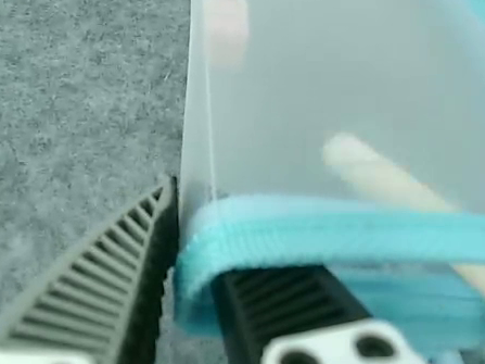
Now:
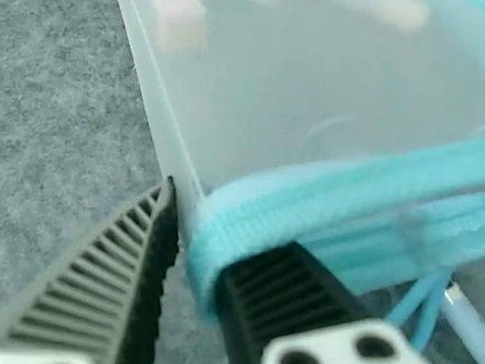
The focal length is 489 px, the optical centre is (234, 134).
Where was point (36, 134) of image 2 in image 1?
[67, 134]
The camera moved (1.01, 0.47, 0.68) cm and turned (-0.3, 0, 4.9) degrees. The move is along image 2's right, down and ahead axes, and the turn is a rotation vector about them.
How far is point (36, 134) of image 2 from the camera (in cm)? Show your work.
In image 1: (67, 134)
Lens distortion: small
Corrected for the turn = (67, 134) rotated by (0.3, 0, -4.9) degrees = (68, 146)
Disparity in x = 68 − 36 = 32 px
Pixels from centre = 68 − 234 = -166 px
Depth = (focal length × move right − pixels from centre × move ahead) / disparity = (489 × 1.01 − (-166) × 0.68) / 32 = (493.89 − (-112.88)) / 32 = 606.77 / 32 = 19.0 cm
